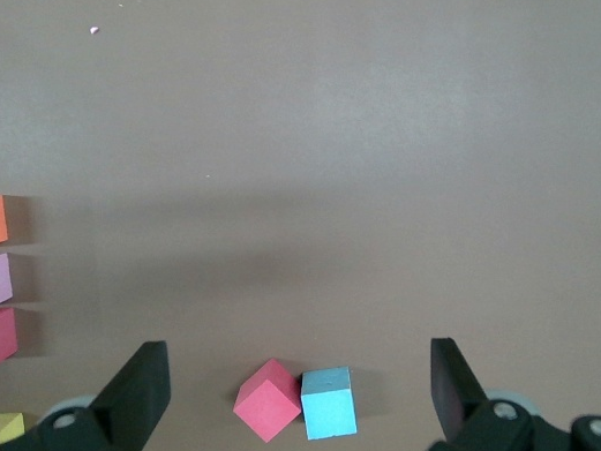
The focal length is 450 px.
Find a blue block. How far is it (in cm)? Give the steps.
Pixel: (329, 408)
Opposite edges: (302, 407), (352, 399)
Apparent size = √((352 − 302)² + (407 − 399)²) = 51 px
Real size ≈ 6.2 cm
Distance from the camera = focal length × real size / apparent size = 450 × 6.2 / 51 = 54.7 cm
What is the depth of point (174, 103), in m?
0.565
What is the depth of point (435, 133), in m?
0.576
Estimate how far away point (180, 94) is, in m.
0.565
